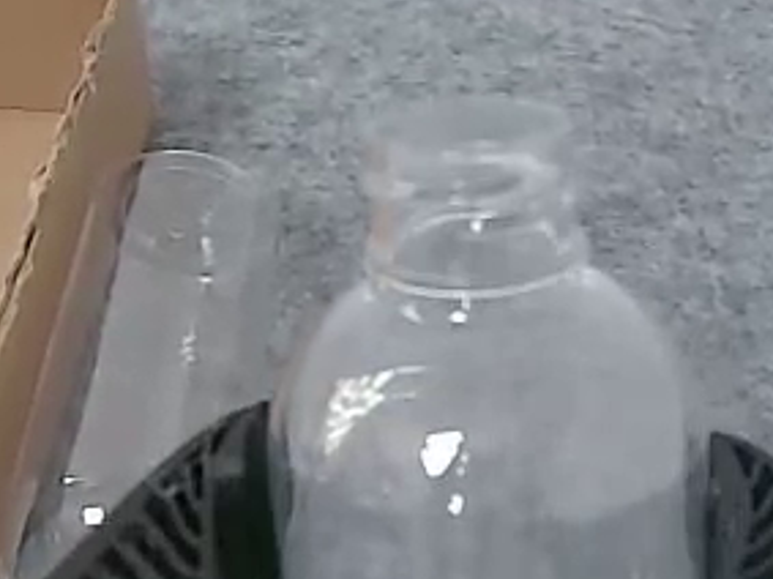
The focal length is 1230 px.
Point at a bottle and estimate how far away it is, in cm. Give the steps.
Pixel: (487, 452)
Edge pixels: (286, 485), (693, 476)
Size in the image = √((693 - 286)² + (485 - 476)²) = 407 px
Physical size ≈ 4.2 cm
Distance from the camera = focal length · physical size / size in the image = 1230 · 4.2 / 407 = 12.7 cm
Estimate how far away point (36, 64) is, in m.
0.32
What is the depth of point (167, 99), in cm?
34.9
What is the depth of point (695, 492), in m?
0.13
